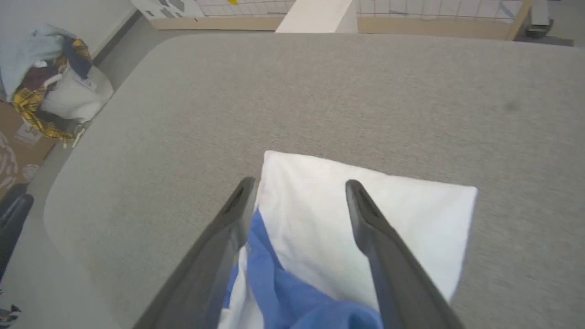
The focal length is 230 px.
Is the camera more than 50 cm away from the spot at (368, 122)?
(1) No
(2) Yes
(1) No
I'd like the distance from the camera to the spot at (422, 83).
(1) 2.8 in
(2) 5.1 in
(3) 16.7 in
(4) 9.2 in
(4) 9.2 in
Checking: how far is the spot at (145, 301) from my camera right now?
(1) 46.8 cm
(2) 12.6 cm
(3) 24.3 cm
(3) 24.3 cm
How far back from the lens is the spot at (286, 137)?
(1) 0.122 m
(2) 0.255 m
(2) 0.255 m
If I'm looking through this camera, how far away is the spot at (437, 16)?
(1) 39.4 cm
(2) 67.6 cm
(2) 67.6 cm
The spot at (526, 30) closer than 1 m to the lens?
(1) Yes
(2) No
(1) Yes
